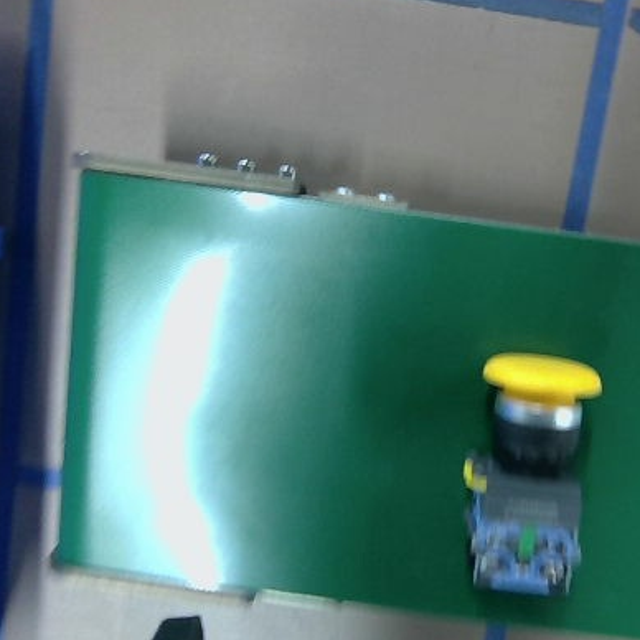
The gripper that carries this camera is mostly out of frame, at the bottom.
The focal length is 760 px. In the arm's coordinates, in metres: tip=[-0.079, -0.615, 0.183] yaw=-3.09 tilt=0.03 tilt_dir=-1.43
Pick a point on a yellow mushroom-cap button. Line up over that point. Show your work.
Yellow mushroom-cap button: at (530, 378)
Going straight down, the gripper lands at: (422, 482)
Gap right in the picture ≈ 0.038 m
Gap up in the picture ≈ 0.039 m
Picture right, in the arm's axes = (cos(yaw), sin(yaw)) = (cos(-3.09), sin(-3.09)) = (-0.999, -0.052)
Picture up, in the arm's axes = (-sin(yaw), cos(yaw)) = (0.052, -0.999)
Move = gap right × picture right + gap up × picture up = 0.038 × (-0.999, -0.052) + 0.039 × (0.052, -0.999) = (-0.036, -0.041) m
Goal = tip + move = (-0.079, -0.615) + (-0.036, -0.041) = (-0.115, -0.656) m
Length of the move = √((-0.036)² + (-0.041)²) = 0.055 m
Already lined up (within 0.02 m)? 0.055 ≥ 0.02, so no
